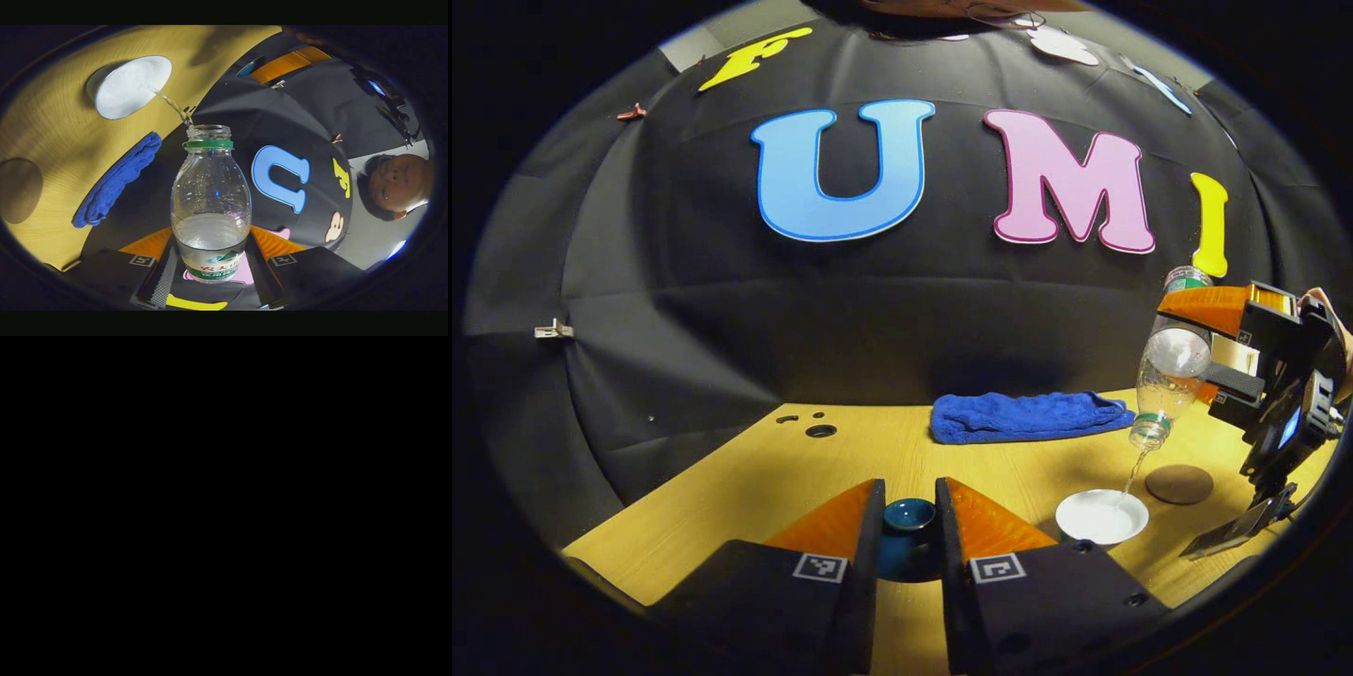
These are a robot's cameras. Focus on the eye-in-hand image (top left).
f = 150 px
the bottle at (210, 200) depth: 10 cm
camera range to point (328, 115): 66 cm
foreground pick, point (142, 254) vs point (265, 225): point (142, 254)
